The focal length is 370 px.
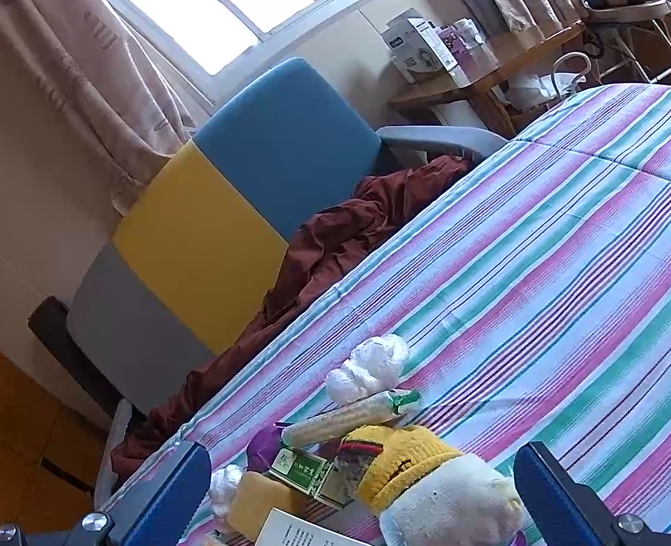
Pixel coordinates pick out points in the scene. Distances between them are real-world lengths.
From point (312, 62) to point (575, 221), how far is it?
1.138 metres

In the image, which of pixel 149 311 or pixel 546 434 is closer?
pixel 546 434

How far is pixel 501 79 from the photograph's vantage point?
720mm

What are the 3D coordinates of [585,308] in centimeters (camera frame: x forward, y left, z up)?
(21.5, -17.4, -1.8)

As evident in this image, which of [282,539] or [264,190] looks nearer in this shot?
[282,539]

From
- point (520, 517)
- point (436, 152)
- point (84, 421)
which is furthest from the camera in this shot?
point (84, 421)

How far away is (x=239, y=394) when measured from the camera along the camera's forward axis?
456 mm

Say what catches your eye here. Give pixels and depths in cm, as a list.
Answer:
- yellow-and-cream knit [429, 492]: 15.7 cm
- bedcover [640, 274]: 19.7 cm

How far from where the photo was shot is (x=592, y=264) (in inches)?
9.25

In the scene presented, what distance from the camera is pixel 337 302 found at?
1.492ft

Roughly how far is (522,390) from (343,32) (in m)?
1.309

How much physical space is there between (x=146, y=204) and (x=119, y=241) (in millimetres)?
138

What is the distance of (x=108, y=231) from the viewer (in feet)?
3.689

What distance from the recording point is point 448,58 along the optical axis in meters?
0.977

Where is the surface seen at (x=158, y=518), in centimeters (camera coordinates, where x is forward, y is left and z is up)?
(6.7, 4.5, -5.7)

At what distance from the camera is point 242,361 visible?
514 mm

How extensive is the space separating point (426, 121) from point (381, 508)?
1205mm

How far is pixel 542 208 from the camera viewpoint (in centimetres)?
32.1
